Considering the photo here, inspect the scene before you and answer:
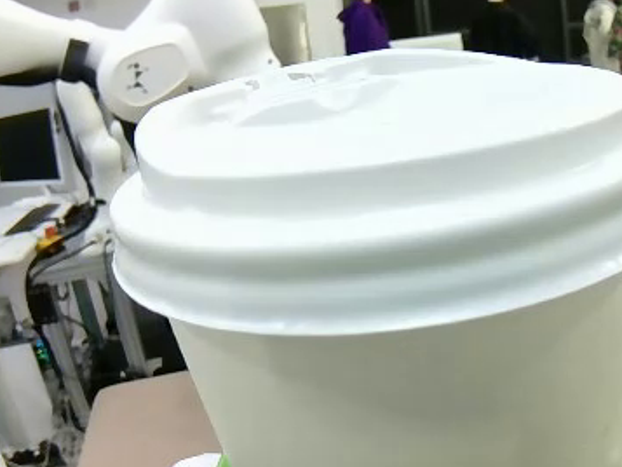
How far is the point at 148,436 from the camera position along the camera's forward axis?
82.0cm

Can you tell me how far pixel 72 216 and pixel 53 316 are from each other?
21.17 inches

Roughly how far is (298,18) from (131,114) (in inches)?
223.55

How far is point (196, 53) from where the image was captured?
594 mm

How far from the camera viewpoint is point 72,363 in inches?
92.59

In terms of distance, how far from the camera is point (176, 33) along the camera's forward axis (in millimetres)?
586

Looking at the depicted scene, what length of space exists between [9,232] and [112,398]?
1.831m

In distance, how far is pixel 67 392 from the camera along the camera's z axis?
93.68 inches

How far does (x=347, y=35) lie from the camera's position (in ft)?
14.838

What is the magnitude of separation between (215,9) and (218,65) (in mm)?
57

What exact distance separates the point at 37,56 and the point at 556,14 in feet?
21.469

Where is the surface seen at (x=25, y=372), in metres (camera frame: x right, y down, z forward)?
(-1.118, 0.525, 2.253)

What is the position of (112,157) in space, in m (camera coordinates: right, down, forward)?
(-0.710, -0.264, 2.174)

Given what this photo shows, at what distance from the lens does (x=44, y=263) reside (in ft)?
7.289

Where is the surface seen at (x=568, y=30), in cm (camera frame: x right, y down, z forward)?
(270.3, -219.2, 612.8)

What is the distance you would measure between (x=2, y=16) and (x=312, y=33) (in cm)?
576.9

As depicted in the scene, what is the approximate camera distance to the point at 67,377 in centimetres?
233.5

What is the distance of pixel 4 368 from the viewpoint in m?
2.213
